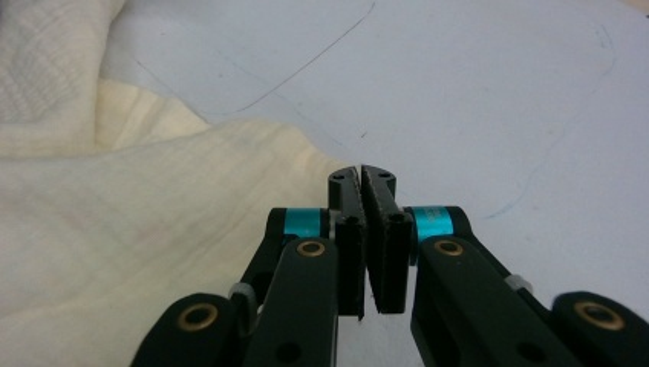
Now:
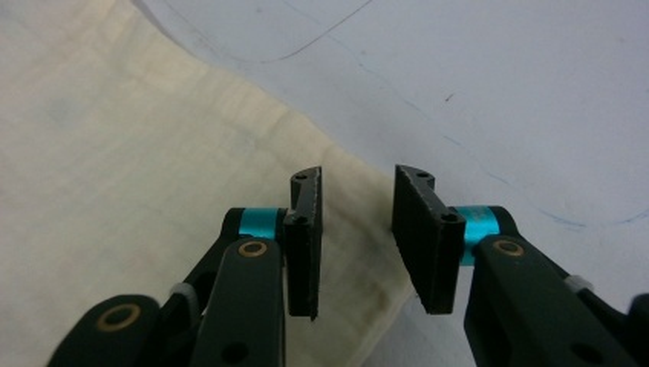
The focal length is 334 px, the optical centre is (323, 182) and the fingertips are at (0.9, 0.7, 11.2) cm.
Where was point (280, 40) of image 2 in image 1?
[238, 97]
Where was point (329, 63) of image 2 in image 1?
[275, 113]
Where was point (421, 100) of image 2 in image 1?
[343, 137]
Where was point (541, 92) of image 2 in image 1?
[430, 127]
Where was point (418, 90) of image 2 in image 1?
[341, 130]
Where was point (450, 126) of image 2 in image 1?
[365, 155]
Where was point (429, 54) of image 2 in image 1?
[349, 103]
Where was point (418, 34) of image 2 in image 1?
[341, 89]
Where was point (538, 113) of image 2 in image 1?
[428, 143]
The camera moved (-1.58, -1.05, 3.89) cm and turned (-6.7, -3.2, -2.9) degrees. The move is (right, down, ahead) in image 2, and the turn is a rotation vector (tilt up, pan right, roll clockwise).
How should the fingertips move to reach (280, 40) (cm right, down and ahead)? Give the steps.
In image 1: (238, 97)
Lens distortion: small
Without the rotation = (238, 97) rotated by (6.7, 3.2, 2.9) degrees = (260, 51)
Shift in x = 260 - 280 = -20 px
Pixels from centre = 260 - 323 = -63 px
Depth = (focal length * move right - pixels from centre * move ahead) / shift = (334 * (-1.58) - (-63) * 3.89) / (-20) = (-527.72 - (-245.07)) / (-20) = -282.65 / (-20) = 14.1 cm
Right of the camera = (x - centre x) * depth / focal length = (280 - 323) * 14.1 / 334 = -1.8 cm
Down from the camera = (y - centre y) * depth / focal length = (40 - 182) * 14.1 / 334 = -6.0 cm
Offset = (right, down, depth) - fingertips = (-1.8, -6.0, 14.1) - (0.9, 0.7, 11.2) = (-2.7, -6.7, 2.9) cm
Between the fingers? no
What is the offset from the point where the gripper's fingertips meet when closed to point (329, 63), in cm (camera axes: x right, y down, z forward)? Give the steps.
In image 1: (275, 113)
Lens distortion: small
Without the rotation = (275, 113) rotated by (6.7, 3.2, 2.9) degrees = (297, 70)
Shift in x = 297 - 329 = -32 px
Pixels from centre = 297 - 323 = -26 px
Depth = (focal length * move right - pixels from centre * move ahead) / shift = (334 * (-1.58) - (-26) * 3.89) / (-32) = (-527.72 - (-101.14)) / (-32) = -426.58 / (-32) = 13.3 cm
Right of the camera = (x - centre x) * depth / focal length = (329 - 323) * 13.3 / 334 = 0.2 cm
Down from the camera = (y - centre y) * depth / focal length = (63 - 182) * 13.3 / 334 = -4.7 cm
Offset = (right, down, depth) - fingertips = (0.2, -4.7, 13.3) - (0.9, 0.7, 11.2) = (-0.7, -5.4, 2.1) cm
Between the fingers? no
